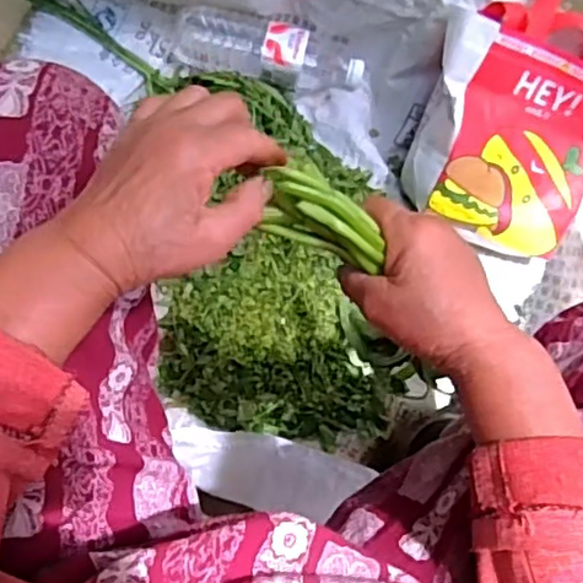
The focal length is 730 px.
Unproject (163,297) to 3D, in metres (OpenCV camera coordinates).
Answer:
(-0.142, 0.007, 0.799)

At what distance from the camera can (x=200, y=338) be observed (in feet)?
2.586

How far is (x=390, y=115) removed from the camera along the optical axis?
88.6 cm

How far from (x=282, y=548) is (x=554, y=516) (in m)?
0.131

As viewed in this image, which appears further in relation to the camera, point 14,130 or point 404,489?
point 404,489

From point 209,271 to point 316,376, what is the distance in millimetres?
166

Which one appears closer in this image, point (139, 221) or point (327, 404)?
point (139, 221)

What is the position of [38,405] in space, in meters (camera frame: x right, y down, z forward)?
(-0.116, 0.052, 0.325)

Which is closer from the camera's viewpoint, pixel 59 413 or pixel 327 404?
pixel 59 413

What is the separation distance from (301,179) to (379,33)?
510 mm

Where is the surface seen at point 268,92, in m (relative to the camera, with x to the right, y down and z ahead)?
(-0.028, -0.226, 0.846)

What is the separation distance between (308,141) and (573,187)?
30.4cm

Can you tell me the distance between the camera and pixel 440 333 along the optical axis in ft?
1.296

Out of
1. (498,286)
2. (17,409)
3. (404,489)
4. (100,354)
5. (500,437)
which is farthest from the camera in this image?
(498,286)

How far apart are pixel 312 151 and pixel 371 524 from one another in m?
0.527

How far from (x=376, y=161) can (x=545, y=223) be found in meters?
0.204

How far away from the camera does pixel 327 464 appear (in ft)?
2.369

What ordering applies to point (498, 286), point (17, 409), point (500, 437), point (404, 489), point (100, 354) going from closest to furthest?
point (17, 409), point (500, 437), point (100, 354), point (404, 489), point (498, 286)

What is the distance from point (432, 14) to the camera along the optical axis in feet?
2.630

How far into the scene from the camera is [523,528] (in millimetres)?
348

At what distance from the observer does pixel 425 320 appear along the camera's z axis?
399mm

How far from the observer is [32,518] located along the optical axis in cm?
35.7

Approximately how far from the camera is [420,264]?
40.5 centimetres
